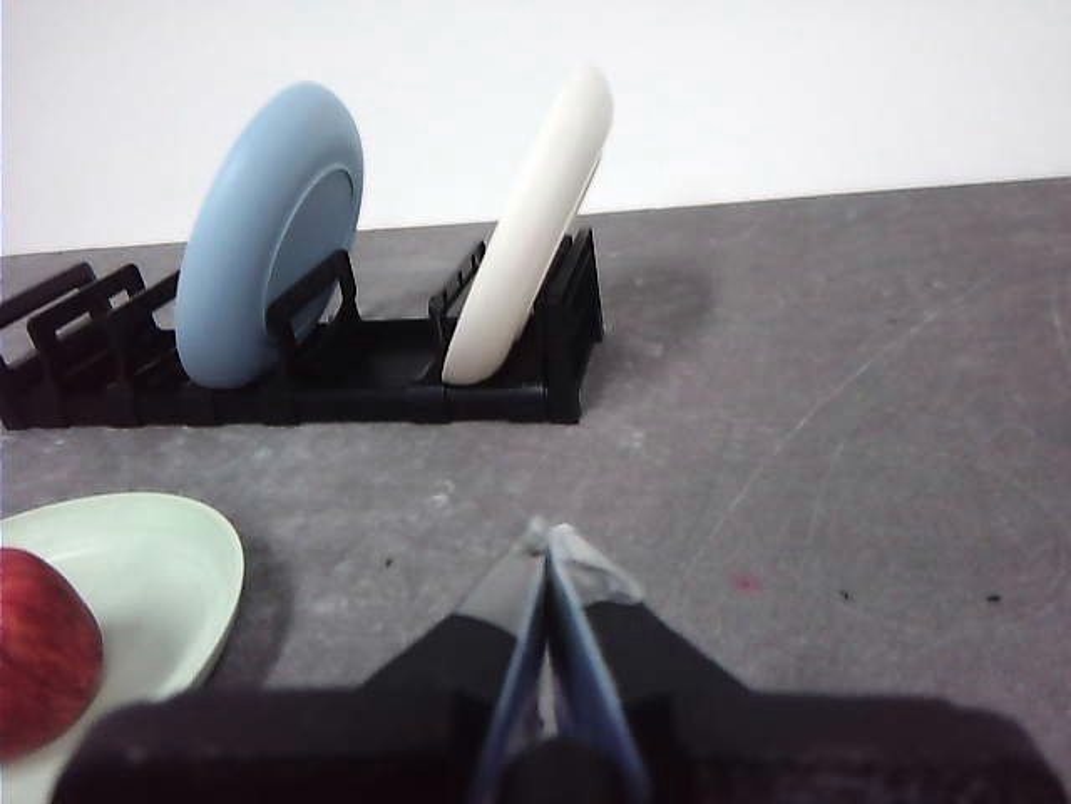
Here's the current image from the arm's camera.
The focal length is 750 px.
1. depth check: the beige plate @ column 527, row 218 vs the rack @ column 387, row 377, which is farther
The rack sits farther back.
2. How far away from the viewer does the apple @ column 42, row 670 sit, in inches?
I'd say 10.3 in.
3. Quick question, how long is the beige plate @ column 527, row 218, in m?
Around 0.175 m long.
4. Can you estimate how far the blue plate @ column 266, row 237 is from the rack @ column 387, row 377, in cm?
Somewhere around 13.1 cm.
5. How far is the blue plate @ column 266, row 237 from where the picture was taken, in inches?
15.8 in.
